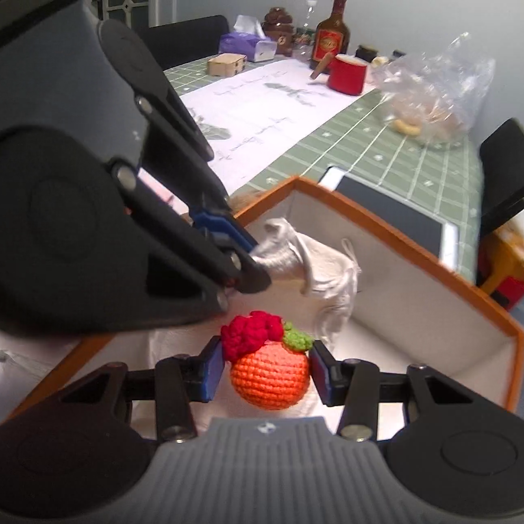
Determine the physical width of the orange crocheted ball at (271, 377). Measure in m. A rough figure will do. It's about 0.03 m across.
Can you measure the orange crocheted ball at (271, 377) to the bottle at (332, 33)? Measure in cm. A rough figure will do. I get 86 cm.
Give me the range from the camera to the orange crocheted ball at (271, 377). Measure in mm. Roughly 127 mm.
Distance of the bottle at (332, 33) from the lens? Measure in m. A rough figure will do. It's 0.62 m away.
